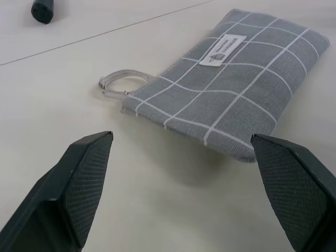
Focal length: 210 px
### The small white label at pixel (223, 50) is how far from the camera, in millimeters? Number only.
217

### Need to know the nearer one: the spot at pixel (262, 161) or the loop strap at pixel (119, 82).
spot at pixel (262, 161)

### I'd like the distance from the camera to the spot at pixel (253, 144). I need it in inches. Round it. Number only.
4

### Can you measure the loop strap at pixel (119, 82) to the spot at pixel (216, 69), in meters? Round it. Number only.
0.10

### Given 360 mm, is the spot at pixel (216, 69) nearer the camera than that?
Yes.

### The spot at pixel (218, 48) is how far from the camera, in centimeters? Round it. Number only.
22

